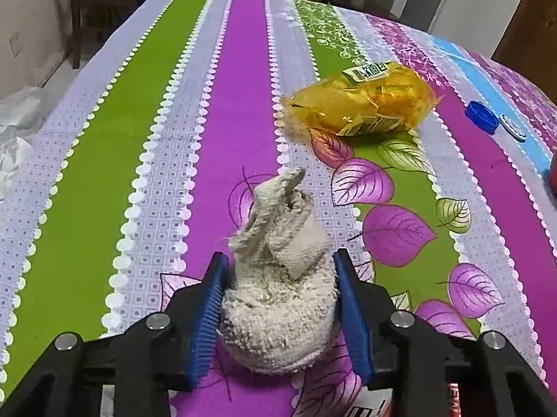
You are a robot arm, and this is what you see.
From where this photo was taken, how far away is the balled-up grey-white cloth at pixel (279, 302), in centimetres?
Close to 9.7 centimetres.
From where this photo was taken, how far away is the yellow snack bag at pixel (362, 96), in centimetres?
Close to 17.8 centimetres.
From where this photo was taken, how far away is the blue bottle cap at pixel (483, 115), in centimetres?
Close to 26.6 centimetres.
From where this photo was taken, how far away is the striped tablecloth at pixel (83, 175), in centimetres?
Close to 13.7 centimetres.
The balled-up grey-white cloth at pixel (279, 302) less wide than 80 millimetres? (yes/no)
yes
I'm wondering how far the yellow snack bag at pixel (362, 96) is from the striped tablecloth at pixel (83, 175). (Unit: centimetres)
It's about 16.1 centimetres.
